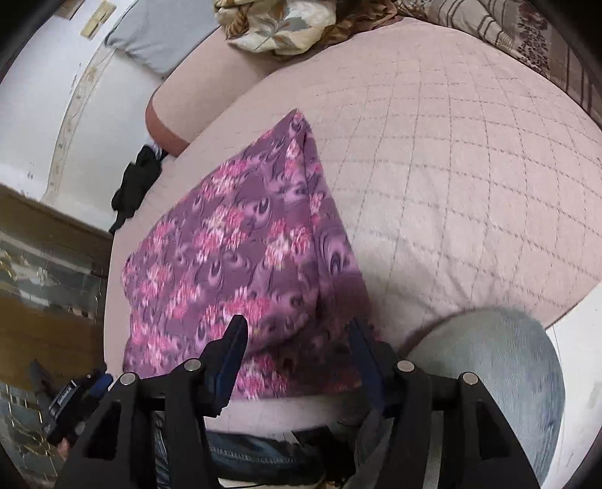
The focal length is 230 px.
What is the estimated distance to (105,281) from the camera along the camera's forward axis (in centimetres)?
95.7

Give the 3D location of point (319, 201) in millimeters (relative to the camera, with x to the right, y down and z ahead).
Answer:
(18, -50, 193)

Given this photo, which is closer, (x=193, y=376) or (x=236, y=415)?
(x=193, y=376)

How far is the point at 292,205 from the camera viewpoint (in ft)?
0.66

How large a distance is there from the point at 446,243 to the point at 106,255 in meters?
1.51

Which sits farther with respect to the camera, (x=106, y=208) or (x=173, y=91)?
(x=106, y=208)

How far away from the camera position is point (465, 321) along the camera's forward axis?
0.11 m

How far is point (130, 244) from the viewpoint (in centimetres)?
55.1

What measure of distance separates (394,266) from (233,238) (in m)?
0.16

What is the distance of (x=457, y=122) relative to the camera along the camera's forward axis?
0.467ft

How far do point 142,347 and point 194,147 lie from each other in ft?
1.63

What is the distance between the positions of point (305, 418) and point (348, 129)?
0.28 m

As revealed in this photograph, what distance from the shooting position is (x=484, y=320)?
102 mm

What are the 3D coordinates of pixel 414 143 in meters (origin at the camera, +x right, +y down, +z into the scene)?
(0.099, -0.099, 0.162)

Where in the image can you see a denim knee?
[500,361]

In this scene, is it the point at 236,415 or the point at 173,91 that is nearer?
the point at 236,415

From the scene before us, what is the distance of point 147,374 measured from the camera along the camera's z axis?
0.835 ft

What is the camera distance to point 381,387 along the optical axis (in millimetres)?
67
